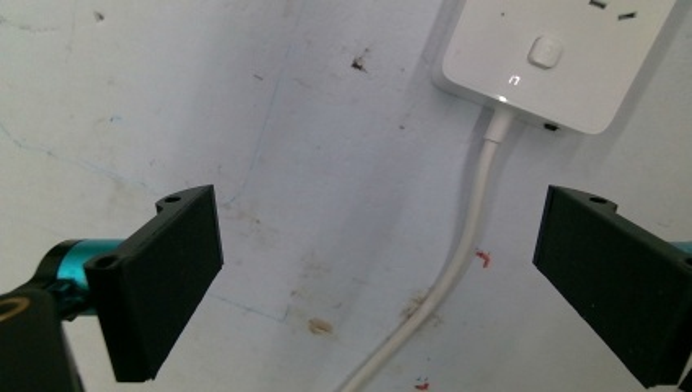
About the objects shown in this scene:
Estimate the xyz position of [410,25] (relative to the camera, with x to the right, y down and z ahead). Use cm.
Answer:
(3.5, -9.4, 19.3)

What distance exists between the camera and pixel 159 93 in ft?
0.695

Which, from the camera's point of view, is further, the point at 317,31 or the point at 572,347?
the point at 572,347

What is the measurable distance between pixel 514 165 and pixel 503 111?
0.124 ft

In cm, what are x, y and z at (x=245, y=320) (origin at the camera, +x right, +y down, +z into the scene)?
(-6.7, 8.3, 23.5)

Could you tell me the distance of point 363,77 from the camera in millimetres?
201

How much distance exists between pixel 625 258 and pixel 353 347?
0.622ft

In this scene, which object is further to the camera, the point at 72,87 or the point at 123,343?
the point at 72,87

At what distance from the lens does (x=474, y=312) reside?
0.222m

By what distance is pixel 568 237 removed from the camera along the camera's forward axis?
0.091 m

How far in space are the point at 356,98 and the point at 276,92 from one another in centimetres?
4.7

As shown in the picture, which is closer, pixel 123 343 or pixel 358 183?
pixel 123 343

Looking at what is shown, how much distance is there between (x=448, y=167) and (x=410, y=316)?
0.097 metres

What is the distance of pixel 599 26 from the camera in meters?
0.161

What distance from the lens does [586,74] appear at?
16.4cm

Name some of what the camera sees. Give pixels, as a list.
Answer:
- cord (457, 262)

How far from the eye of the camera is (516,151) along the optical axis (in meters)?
0.201

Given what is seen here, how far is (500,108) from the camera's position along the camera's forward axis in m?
0.182
